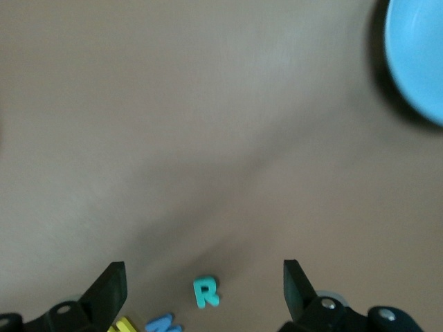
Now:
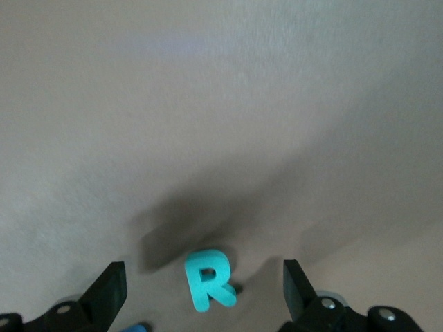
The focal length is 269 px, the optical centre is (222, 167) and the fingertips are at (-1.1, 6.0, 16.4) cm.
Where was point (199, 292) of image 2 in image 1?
[200, 298]
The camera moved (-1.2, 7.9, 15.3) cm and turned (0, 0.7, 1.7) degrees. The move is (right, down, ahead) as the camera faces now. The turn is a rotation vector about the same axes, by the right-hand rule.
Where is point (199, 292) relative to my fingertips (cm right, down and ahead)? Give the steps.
Same point in image 1: (200, 298)
Lens distortion: small
With the camera's turn undone = (200, 298) rotated by (0, -0.7, -1.7) degrees = (201, 299)
Disparity in y = 299 − 292 = 7 px, too small to triangulate
Depth by eye ≈ 16.0 cm
Right of the camera = (x − centre x) × depth / focal length = (199 − 222) × 16.0 / 269 = -1.4 cm
Down from the camera = (y − centre y) × depth / focal length = (292 − 167) × 16.0 / 269 = 7.4 cm
From the fingertips = (right, down, depth) − fingertips = (-1.4, 7.4, 16.0) − (-1.1, 6.0, 16.4) = (-0.3, 1.4, -0.4) cm
If I closed now, would that point be between the fingertips? maybe
